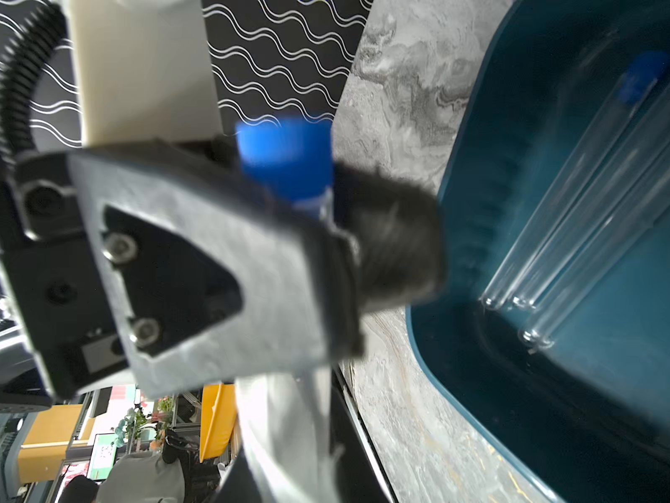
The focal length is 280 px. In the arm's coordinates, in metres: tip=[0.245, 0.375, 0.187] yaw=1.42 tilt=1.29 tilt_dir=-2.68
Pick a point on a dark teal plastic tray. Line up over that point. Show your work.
Dark teal plastic tray: at (634, 413)
Going straight down, the gripper lands at: (573, 402)
Offset right in the image ≈ 0.024 m
Offset up in the image ≈ -0.004 m
Image right, in the arm's axes = (cos(yaw), sin(yaw)) = (cos(1.42), sin(1.42)) = (0.150, 0.989)
Image up, in the arm's axes = (-sin(yaw), cos(yaw)) = (-0.989, 0.150)
Move = offset right × image right + offset up × image up = 0.024 × (0.150, 0.989) + (-0.004) × (-0.989, 0.150) = (0.008, 0.023) m
Target = tip + move = (0.245, 0.375) + (0.008, 0.023) = (0.253, 0.398) m
Distance to move = √(0.008² + 0.023²) = 0.024 m
Already lined up (within 0.02 m)? 0.024 ≥ 0.02, so no
